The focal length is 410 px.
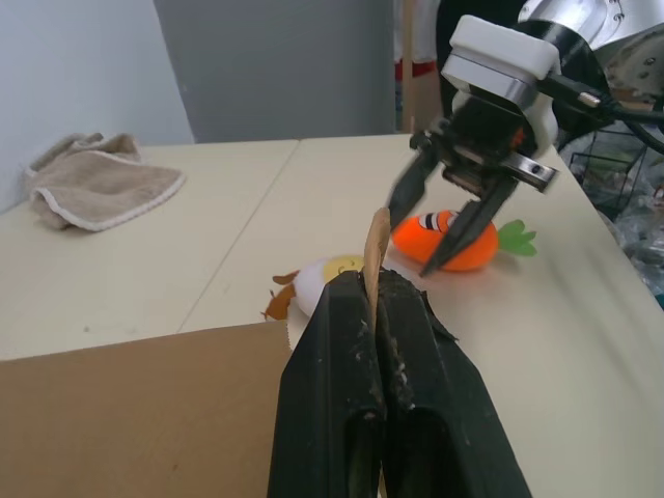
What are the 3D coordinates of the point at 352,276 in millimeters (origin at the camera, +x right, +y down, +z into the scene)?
(5, 5, 83)

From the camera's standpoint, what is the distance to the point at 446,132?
23.6 cm

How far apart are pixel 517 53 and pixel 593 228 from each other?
0.305 metres

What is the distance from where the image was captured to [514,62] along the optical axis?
0.601 ft

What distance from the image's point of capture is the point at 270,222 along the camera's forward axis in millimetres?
509

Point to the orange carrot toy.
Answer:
[476,253]

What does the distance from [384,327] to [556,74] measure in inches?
7.12

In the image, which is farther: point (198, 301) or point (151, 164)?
point (151, 164)

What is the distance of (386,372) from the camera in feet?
0.204

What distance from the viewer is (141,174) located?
2.153 feet

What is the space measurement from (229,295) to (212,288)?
0.079 ft

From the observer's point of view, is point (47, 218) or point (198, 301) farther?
point (47, 218)

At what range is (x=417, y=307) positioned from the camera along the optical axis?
7.2 cm

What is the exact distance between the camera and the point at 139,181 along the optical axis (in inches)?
25.36

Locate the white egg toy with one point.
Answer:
[324, 280]

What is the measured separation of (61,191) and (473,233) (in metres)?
0.573

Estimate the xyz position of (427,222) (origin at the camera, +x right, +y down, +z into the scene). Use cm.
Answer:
(8.9, -2.5, 37.5)

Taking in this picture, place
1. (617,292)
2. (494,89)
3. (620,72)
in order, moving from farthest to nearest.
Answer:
(617,292), (620,72), (494,89)

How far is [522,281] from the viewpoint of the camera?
365 millimetres
